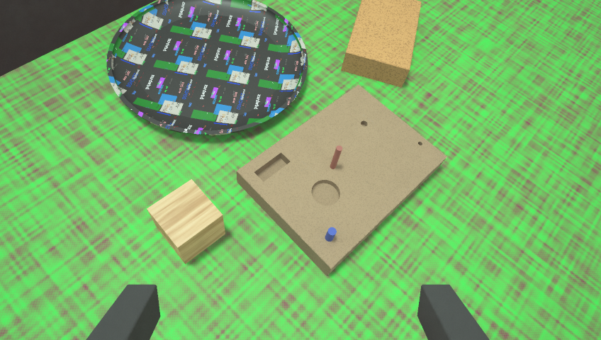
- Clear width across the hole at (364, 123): 0.007 meters
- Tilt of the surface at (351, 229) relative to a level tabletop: 0°
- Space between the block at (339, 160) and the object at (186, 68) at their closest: 0.026 meters
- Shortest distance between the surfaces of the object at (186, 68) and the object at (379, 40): 0.039 meters
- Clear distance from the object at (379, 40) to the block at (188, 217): 0.216 meters
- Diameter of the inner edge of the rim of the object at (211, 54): 0.195 meters
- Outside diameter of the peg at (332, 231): 0.007 meters
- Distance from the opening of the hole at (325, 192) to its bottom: 0.006 meters
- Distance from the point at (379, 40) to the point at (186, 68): 0.210 meters
